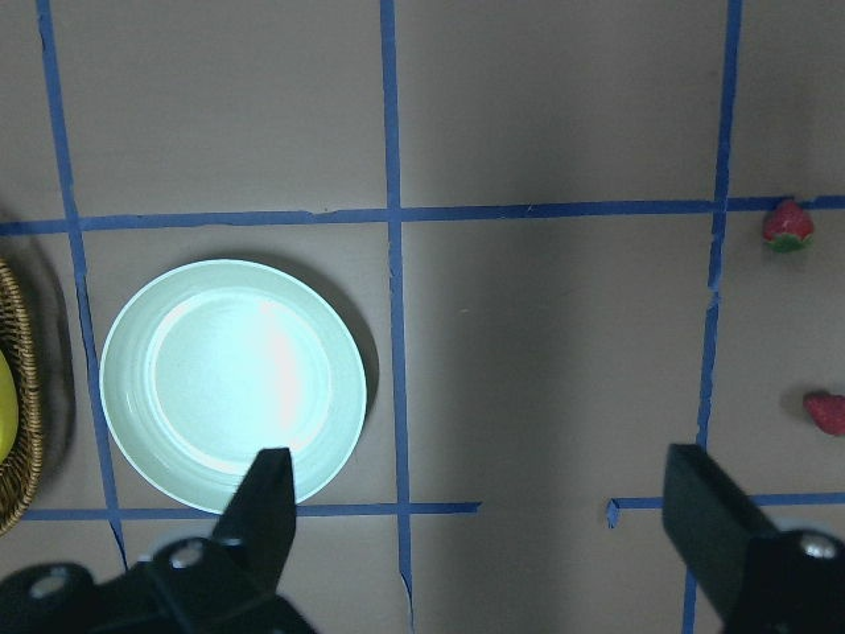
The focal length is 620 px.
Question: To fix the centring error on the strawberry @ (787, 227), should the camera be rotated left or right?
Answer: Right.

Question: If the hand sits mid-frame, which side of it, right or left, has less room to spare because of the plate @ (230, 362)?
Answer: Left.

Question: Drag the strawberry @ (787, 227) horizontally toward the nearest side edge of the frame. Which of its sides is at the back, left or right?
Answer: Left.

